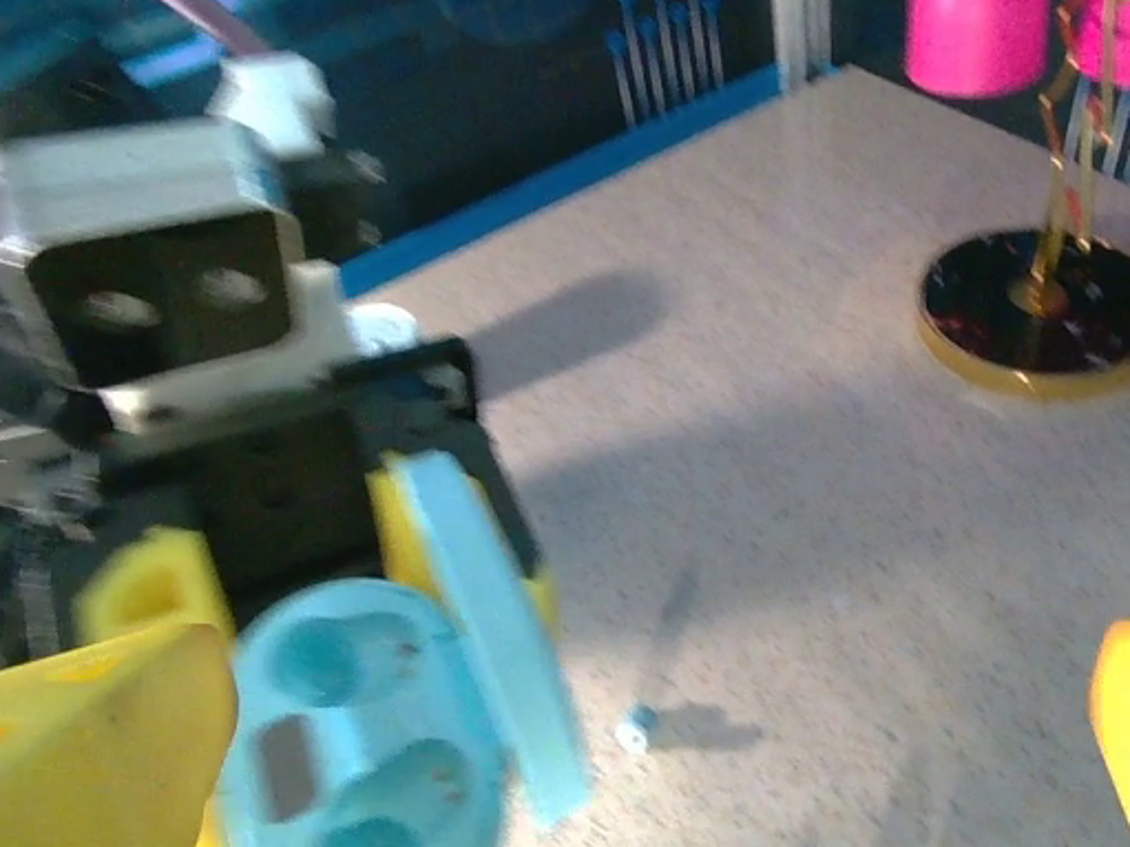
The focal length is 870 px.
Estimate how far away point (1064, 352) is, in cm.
53.2
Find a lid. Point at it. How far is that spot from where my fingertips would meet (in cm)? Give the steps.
Where the fingertips would meet: at (659, 668), depth ≈ 9.3 cm
Lid: at (507, 646), depth ≈ 11.2 cm
Ahead = object depth - fingertip depth = 11.2 - 9.3 = 1.9 cm
Right of the fingertips ≈ -1.9 cm
Down from the fingertips ≈ 0.4 cm
Total distance = sqrt(ahead^2 + right^2 + down^2) = sqrt(1.9^2 + (-1.9)^2 + 0.4^2) = 2.7 cm
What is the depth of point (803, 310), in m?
0.631
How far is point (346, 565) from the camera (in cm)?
20.6
